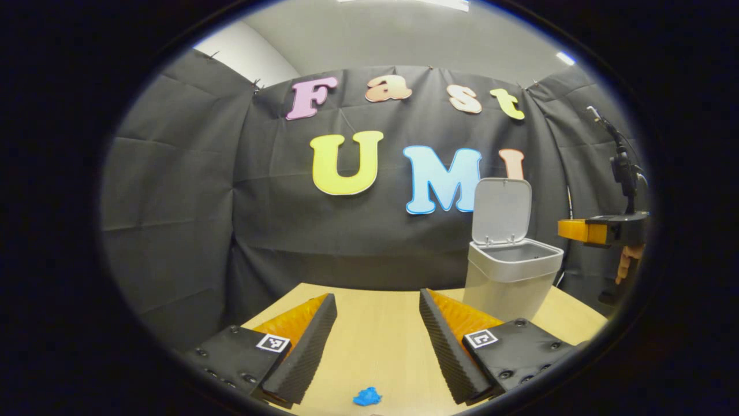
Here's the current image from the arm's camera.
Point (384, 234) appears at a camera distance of 32 inches.
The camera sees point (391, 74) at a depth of 33 inches.
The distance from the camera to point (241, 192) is 37 inches.
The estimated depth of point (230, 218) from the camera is 36 inches.
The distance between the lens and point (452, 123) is 31 inches.
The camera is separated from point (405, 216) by 31 inches.
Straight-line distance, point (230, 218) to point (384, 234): 37 inches.
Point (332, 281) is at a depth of 33 inches.
